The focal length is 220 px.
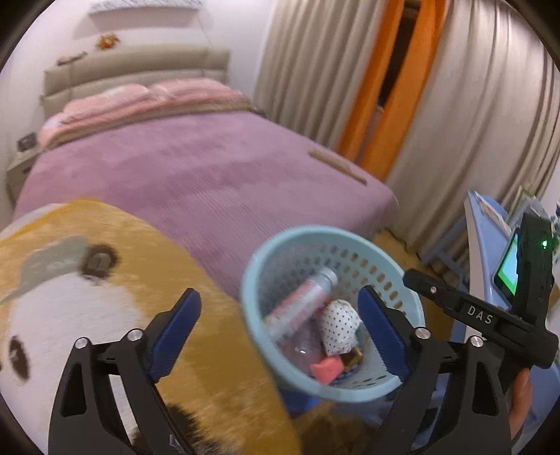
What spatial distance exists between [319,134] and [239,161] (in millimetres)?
1261

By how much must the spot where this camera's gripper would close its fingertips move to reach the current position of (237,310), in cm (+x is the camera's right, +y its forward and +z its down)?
(-4.0, 6.2, 3.9)

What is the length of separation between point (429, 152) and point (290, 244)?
1.529 meters

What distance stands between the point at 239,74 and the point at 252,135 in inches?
61.77

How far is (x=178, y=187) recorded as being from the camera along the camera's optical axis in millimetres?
627

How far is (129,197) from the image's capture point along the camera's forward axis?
53.5cm

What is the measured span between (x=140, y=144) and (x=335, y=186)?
37.15 inches

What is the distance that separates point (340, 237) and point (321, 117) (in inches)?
71.15

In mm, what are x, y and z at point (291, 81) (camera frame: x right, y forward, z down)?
(110, 1790, -1525)

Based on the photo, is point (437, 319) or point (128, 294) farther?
point (437, 319)

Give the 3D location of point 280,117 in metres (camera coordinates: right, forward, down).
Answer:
(0.004, 2.087, -1.240)

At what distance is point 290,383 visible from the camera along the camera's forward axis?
0.544 ft

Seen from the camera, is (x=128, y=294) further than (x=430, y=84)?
No

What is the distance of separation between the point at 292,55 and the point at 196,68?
96.8cm

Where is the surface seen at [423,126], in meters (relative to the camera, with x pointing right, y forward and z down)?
(1.043, 1.170, -0.769)

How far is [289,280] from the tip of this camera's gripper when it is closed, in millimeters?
258

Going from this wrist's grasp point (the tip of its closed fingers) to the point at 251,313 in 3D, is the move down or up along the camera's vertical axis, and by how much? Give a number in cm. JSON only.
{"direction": "down", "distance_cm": 4.9}

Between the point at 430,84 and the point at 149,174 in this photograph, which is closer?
the point at 149,174

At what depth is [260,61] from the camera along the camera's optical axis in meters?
2.014

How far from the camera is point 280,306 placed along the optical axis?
1.067 feet

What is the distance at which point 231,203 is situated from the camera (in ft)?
2.052

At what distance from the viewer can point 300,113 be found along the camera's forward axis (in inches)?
74.71

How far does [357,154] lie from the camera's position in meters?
1.678

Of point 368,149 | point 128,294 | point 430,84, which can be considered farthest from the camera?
point 368,149

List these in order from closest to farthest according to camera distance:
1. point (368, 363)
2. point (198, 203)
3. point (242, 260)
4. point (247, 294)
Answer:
point (247, 294) → point (368, 363) → point (242, 260) → point (198, 203)

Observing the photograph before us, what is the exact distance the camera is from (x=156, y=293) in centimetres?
17.4

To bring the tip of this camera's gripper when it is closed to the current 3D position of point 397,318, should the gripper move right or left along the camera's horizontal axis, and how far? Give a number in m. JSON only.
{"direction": "right", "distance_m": 0.053}
